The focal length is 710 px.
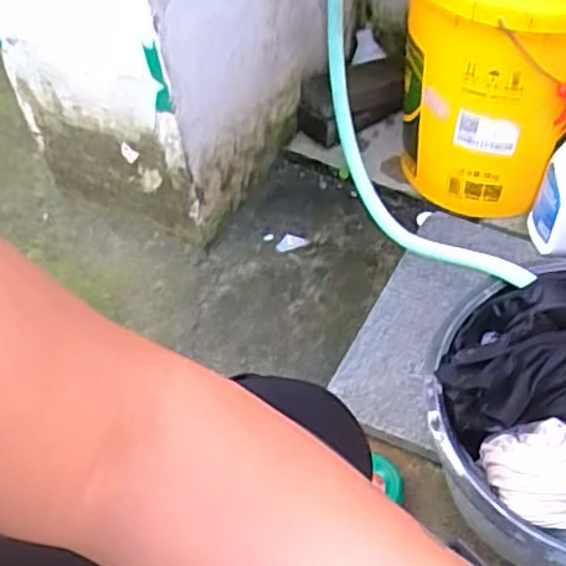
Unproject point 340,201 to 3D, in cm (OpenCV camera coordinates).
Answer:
(9.7, -12.8, 116.7)

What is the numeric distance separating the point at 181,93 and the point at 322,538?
763mm

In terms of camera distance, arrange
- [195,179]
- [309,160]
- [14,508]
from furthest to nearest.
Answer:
[309,160]
[195,179]
[14,508]

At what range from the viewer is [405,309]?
1005 mm

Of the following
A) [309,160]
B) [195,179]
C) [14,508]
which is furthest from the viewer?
[309,160]

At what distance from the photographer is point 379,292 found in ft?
3.456

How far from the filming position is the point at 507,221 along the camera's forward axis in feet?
3.638

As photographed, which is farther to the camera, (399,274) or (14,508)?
(399,274)

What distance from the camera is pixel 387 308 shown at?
39.53 inches

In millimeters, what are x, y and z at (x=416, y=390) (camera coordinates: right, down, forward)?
(176, 141, 911)

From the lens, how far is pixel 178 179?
3.341ft

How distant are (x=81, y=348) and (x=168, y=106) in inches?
27.86

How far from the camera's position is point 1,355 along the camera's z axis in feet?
0.743

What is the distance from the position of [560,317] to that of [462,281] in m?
0.281

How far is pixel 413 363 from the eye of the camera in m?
0.947

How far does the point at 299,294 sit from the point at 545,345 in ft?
1.416

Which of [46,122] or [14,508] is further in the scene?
[46,122]

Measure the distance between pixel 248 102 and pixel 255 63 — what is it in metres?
0.053

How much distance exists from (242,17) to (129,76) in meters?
0.182

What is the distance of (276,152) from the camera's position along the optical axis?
3.990 ft

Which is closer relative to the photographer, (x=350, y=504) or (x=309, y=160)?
(x=350, y=504)

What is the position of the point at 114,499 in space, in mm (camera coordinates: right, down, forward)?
(-61, 80, 264)

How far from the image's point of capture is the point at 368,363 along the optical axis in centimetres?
92.6
